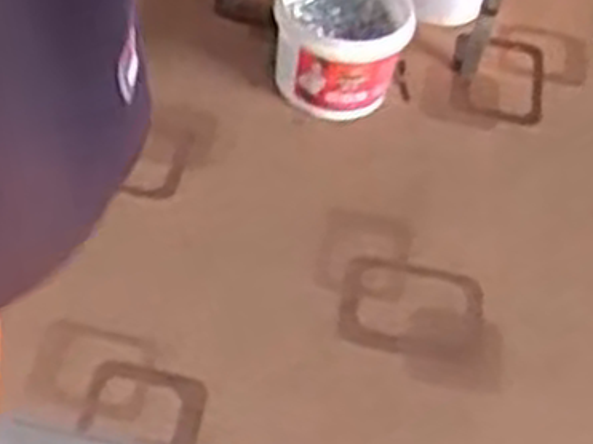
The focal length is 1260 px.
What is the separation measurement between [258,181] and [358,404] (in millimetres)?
377

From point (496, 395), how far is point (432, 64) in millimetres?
555

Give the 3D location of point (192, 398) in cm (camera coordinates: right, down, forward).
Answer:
(-11.9, 20.1, 143.7)

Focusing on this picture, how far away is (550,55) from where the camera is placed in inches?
73.42

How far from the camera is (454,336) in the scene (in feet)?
5.158

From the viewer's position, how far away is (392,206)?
1702mm

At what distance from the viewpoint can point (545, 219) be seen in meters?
1.674

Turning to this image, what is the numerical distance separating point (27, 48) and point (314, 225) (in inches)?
53.47

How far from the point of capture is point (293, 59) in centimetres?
171.8

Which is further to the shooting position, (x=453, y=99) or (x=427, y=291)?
(x=453, y=99)

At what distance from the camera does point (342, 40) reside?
1.706 metres

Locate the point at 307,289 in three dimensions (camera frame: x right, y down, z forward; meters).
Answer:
(0.014, 0.086, 1.611)

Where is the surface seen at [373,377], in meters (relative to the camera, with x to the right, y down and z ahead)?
(0.091, 0.186, 1.512)

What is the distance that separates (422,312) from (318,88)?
0.337 meters

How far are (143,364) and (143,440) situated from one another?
0.111 meters

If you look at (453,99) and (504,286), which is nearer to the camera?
(504,286)

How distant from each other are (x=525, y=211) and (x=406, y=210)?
0.156 m

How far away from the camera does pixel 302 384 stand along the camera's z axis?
1535 mm

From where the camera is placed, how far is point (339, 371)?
5.020ft

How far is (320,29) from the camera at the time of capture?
1.706m
